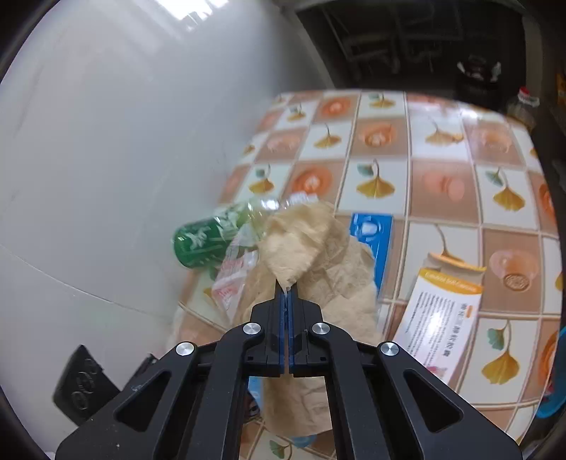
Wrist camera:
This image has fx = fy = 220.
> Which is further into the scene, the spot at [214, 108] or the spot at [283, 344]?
The spot at [214, 108] is further.
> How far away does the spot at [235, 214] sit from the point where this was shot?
About 0.273 m.
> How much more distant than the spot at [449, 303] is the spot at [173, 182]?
0.210 m more distance.
